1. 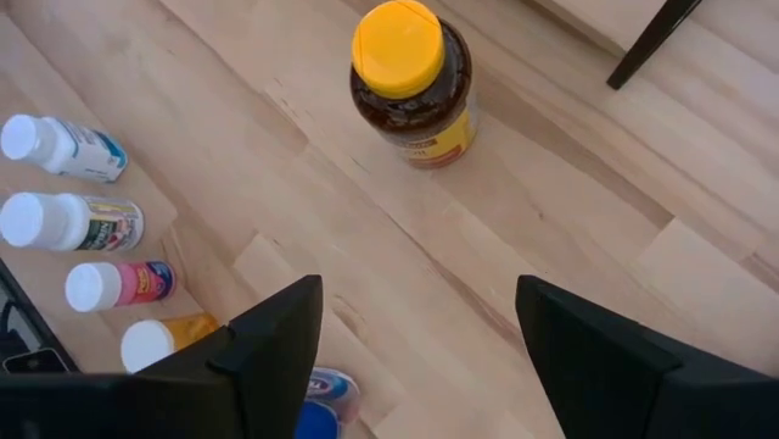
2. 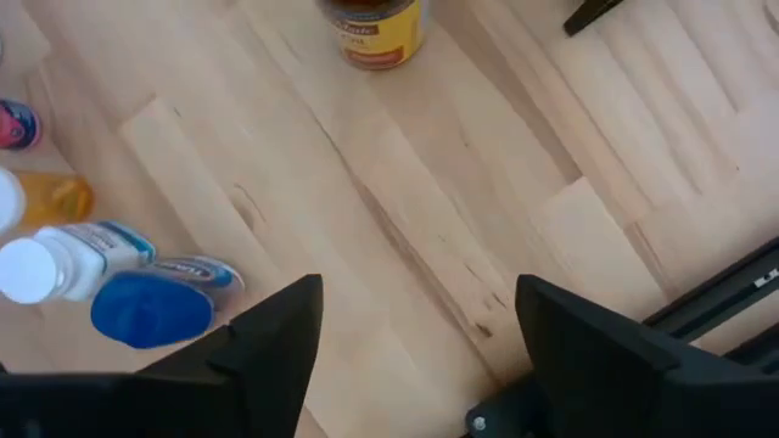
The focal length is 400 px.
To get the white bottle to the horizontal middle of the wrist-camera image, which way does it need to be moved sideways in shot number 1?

right

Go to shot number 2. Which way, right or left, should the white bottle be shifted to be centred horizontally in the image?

right

